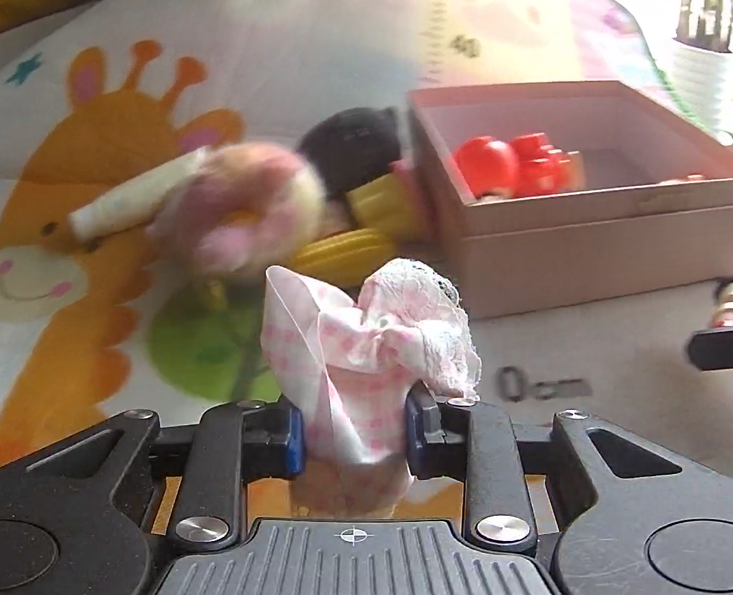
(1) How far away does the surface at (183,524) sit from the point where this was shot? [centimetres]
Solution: 6.4 centimeters or so.
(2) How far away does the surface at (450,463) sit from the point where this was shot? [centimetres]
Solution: 9.6 centimeters or so.
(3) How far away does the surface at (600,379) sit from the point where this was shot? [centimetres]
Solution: 22.4 centimeters or so.
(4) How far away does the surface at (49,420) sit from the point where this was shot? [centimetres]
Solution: 22.4 centimeters or so.
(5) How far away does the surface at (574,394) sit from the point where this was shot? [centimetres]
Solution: 22.0 centimeters or so.
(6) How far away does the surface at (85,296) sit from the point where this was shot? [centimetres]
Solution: 31.5 centimeters or so.
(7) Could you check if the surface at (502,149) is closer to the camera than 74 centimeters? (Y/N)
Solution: Y
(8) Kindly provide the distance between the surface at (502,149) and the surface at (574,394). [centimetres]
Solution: Approximately 17.3 centimeters.
